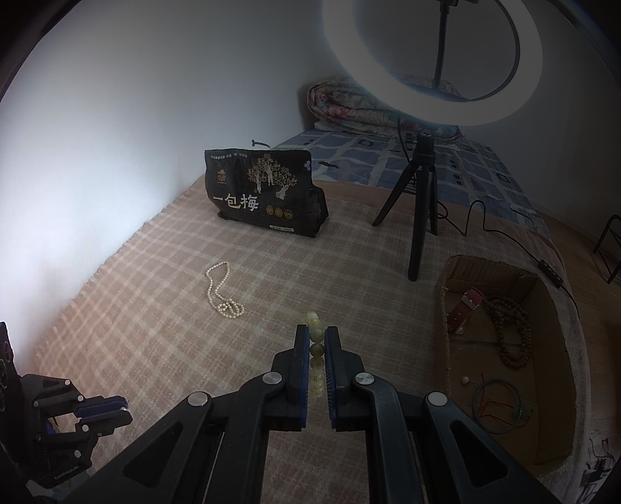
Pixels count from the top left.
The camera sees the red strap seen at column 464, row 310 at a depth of 20.8 cm.
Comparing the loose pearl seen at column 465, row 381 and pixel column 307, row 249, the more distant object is pixel column 307, row 249.
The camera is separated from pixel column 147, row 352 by 25.5 cm.
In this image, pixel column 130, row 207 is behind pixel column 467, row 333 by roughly 20.0 cm.
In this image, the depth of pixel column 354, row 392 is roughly 7.5 cm.
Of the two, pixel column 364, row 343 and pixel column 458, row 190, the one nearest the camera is pixel column 364, row 343.
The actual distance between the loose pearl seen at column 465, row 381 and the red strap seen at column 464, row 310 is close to 8.0 cm.
